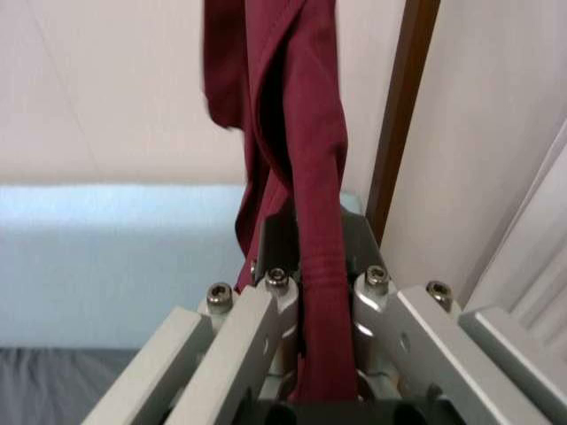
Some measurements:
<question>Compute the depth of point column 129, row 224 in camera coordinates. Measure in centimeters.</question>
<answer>The camera is 71 centimeters from point column 129, row 224.</answer>
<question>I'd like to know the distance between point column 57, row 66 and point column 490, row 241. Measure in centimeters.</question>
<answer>I'd say 127 centimeters.</answer>
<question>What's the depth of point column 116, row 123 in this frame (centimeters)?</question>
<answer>About 69 centimeters from the camera.</answer>
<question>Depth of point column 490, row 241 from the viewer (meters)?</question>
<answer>It's 0.95 meters away.</answer>
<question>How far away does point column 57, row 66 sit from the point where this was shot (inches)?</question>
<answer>24 inches.</answer>
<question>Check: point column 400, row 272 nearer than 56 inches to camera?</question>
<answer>yep</answer>
